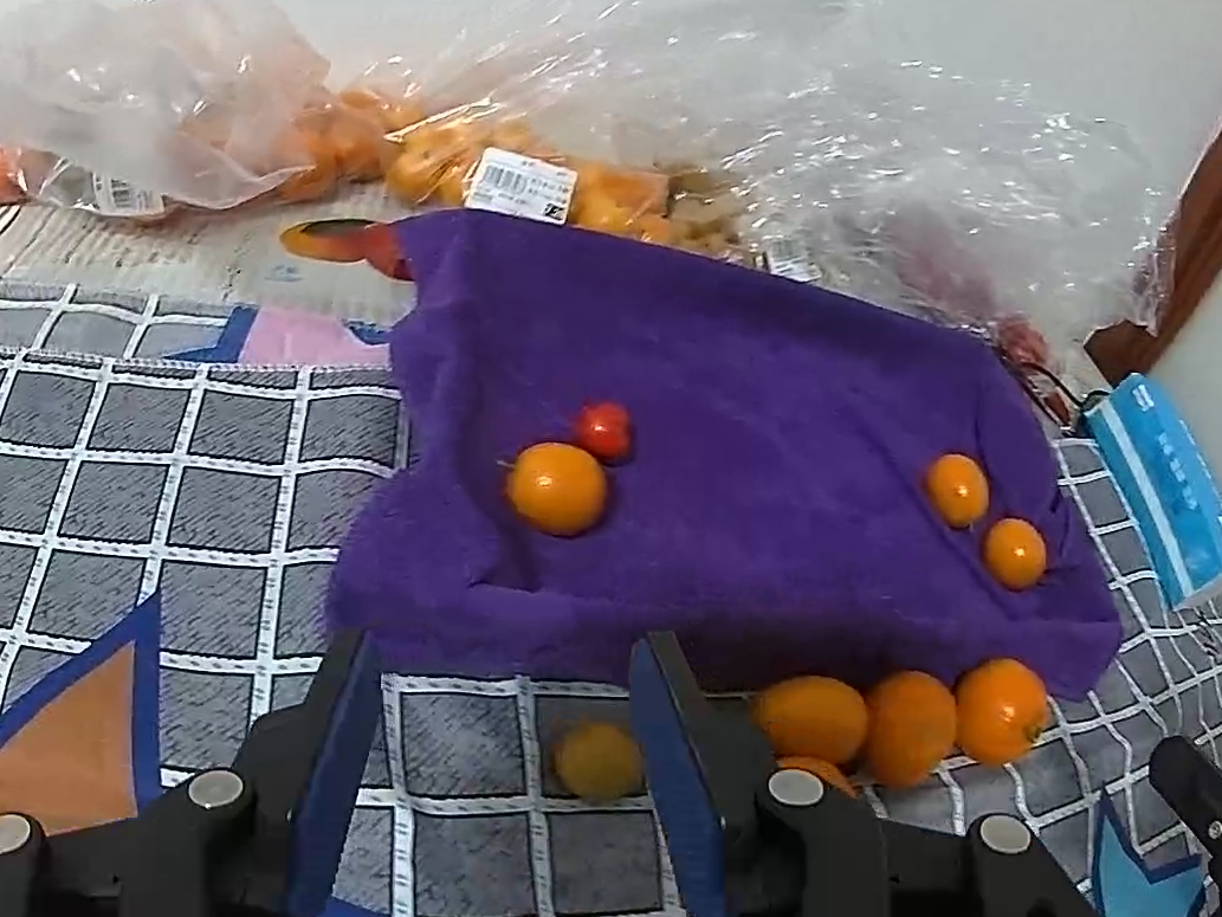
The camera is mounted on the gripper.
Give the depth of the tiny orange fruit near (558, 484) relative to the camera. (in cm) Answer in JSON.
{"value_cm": 24}
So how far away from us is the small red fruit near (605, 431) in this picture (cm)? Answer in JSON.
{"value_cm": 27}
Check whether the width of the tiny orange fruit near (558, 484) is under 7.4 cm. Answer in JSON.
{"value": true}
